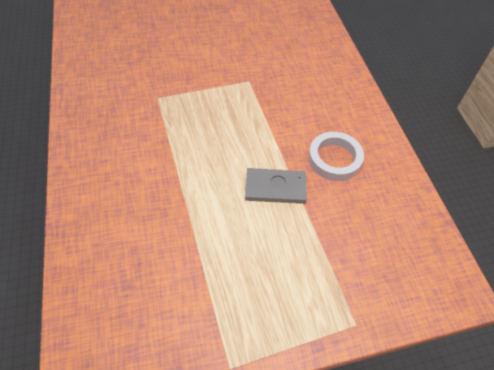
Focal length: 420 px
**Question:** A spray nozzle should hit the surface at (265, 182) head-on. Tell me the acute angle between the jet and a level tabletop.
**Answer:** Roughly 90°.

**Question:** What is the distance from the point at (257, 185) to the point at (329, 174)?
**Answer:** Roughly 14 cm.

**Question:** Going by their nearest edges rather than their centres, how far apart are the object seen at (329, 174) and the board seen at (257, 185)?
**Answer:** Roughly 2 cm.

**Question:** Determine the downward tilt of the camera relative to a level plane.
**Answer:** Roughly 55°.

